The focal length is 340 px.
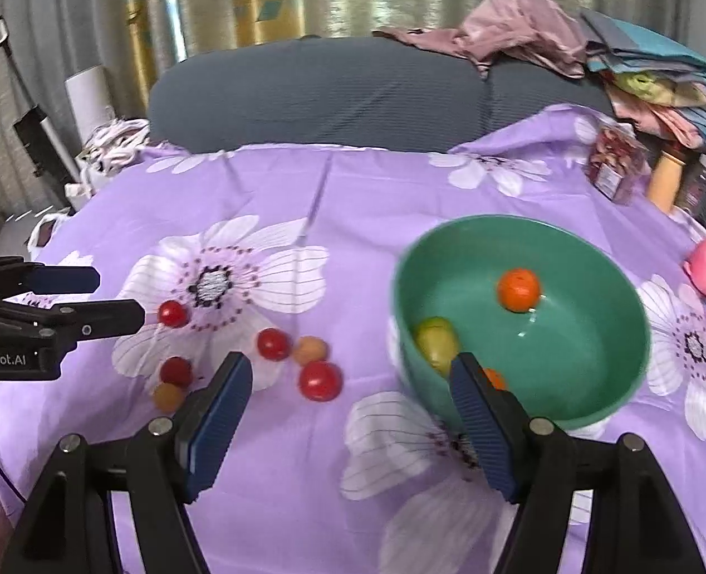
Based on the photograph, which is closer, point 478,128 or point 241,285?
point 241,285

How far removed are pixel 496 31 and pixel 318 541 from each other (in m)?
0.74

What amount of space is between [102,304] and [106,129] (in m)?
0.83

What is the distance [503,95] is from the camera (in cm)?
52.0

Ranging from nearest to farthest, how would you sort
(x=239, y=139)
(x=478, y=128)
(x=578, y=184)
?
1. (x=578, y=184)
2. (x=478, y=128)
3. (x=239, y=139)

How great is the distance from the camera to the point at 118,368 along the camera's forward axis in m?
0.25

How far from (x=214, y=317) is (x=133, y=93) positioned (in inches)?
47.63

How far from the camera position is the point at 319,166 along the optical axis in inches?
20.53

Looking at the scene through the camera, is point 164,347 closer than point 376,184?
Yes

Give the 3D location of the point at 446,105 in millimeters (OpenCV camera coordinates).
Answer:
(174, -335, 554)

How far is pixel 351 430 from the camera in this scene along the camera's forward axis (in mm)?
220

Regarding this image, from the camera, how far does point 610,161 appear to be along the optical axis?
1.433 feet

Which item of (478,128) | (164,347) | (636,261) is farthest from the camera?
(478,128)

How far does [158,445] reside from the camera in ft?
0.22

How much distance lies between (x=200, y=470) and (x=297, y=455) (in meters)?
0.16

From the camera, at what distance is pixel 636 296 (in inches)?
7.87

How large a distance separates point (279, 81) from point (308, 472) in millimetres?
661

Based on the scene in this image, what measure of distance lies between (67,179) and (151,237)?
1181 millimetres

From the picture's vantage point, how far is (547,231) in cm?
27.4

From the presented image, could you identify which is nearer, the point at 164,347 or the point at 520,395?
the point at 520,395

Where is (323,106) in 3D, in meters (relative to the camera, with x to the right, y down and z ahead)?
(-0.058, -0.344, 0.589)

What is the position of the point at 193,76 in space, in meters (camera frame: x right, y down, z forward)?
(-0.361, -0.467, 0.601)

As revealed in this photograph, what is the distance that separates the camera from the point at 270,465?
207 millimetres
